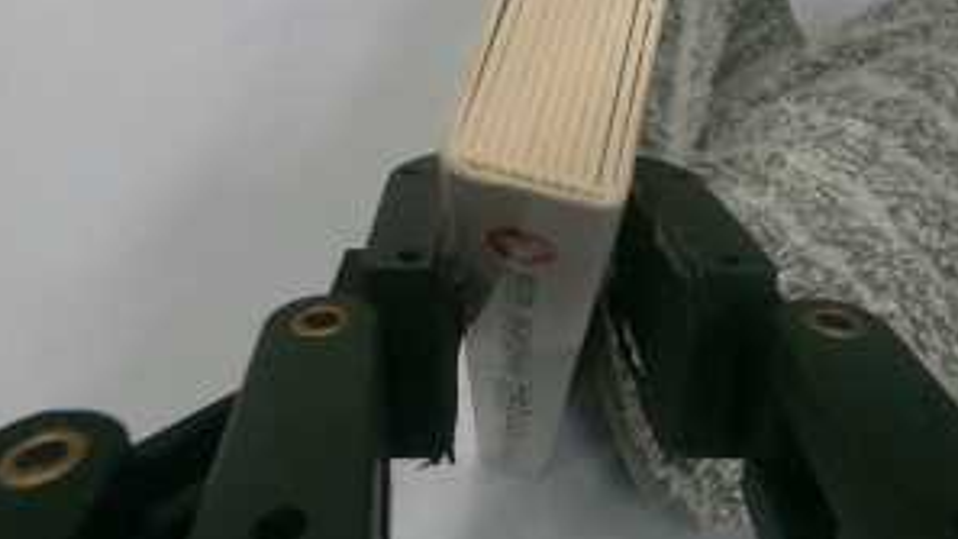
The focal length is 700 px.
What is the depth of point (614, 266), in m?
0.105
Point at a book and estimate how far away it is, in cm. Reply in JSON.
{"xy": [585, 33], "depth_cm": 7.9}
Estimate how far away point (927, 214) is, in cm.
12.8
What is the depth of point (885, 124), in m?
0.133
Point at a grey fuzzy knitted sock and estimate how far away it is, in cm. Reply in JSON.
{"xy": [924, 192], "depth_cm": 12.9}
